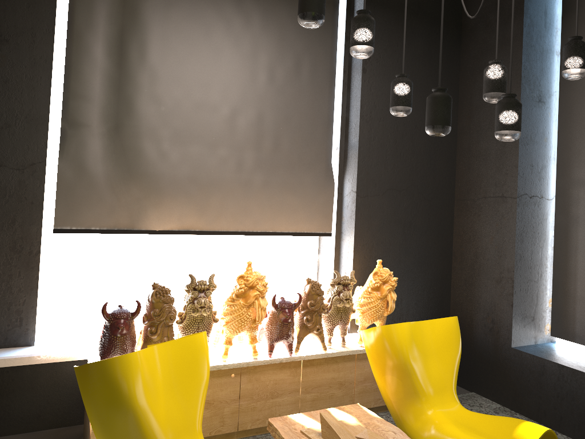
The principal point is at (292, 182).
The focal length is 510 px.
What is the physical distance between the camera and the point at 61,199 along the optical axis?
339 cm

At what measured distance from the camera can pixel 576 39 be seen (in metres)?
2.81

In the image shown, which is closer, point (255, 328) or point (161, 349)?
point (161, 349)

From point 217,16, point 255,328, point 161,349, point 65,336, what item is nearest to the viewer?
point 161,349

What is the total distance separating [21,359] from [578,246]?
13.6ft

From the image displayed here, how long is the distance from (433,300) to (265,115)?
2.26 metres

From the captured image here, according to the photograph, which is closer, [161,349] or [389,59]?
[161,349]

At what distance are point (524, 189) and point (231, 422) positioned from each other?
2883 millimetres

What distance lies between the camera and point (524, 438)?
272cm

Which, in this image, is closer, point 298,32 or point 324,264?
point 298,32

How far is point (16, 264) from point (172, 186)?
113 centimetres

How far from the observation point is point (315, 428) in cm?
285

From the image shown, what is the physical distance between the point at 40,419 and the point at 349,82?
3427 millimetres

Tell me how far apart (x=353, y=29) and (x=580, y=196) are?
2.70 m

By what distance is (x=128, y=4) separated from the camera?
3.58 m

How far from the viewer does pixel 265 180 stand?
160 inches

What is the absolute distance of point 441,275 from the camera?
4.64 meters

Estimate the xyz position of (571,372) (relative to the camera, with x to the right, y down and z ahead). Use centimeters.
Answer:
(200, 136, 362)

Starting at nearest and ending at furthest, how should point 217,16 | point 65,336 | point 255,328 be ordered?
point 255,328, point 65,336, point 217,16

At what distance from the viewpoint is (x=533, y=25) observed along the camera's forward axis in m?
4.21

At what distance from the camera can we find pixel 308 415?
3051 millimetres

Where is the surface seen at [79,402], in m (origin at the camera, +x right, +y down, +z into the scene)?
(-1.45, 1.49, 3.44)

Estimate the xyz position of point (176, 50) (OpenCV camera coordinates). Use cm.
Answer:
(-86, -98, 374)
